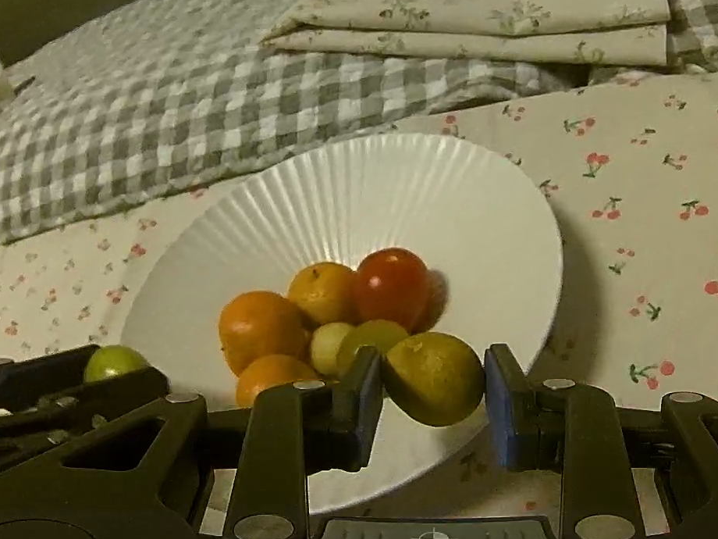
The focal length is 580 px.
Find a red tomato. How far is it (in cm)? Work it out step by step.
Location: (393, 280)
Edges: (354, 279), (429, 294)
Span in pixels = √((429 − 354)² + (294 − 279)²) = 76 px
Physical span ≈ 3.3 cm
Depth = focal length × physical span / span in pixels = 580 × 3.3 / 76 = 25.2 cm
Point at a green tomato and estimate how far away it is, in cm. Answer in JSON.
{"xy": [111, 361], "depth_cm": 19.4}
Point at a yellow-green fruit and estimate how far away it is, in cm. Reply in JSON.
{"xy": [432, 375], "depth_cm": 12.6}
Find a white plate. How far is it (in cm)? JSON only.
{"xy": [454, 202], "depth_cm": 28.3}
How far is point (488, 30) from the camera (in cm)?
37.8
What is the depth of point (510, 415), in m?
0.10
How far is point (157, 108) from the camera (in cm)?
43.1
